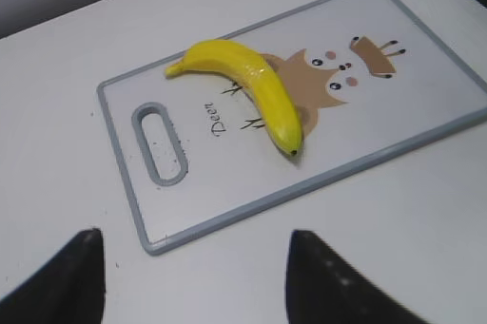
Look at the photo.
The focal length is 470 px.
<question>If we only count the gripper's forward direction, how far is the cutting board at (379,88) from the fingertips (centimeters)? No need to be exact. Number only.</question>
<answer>37</answer>
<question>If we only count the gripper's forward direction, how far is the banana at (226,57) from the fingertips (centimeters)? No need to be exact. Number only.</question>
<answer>40</answer>
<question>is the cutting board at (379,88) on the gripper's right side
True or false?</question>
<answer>True</answer>
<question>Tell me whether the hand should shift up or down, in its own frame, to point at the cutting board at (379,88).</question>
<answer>down</answer>
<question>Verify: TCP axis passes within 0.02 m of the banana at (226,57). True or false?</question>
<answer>False</answer>
